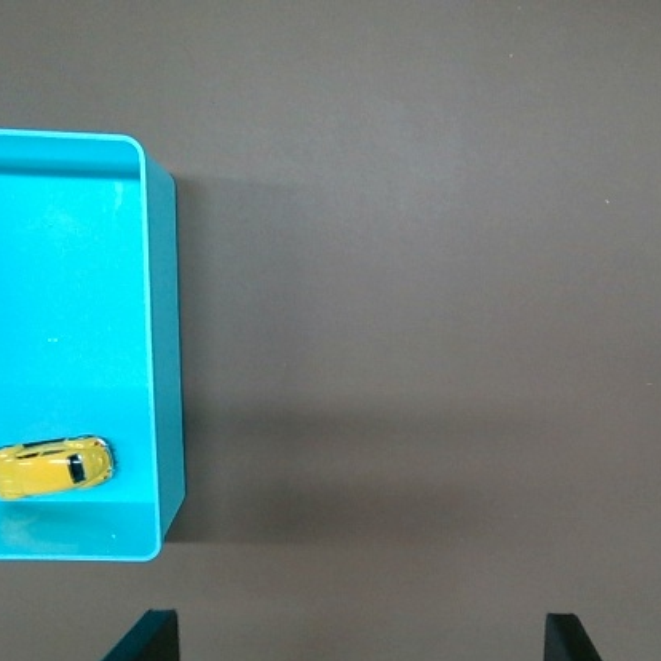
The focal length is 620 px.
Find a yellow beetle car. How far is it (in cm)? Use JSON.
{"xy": [45, 467], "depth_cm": 53.9}
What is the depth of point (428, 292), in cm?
56.3
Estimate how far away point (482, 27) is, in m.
0.521
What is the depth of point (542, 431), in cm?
59.6
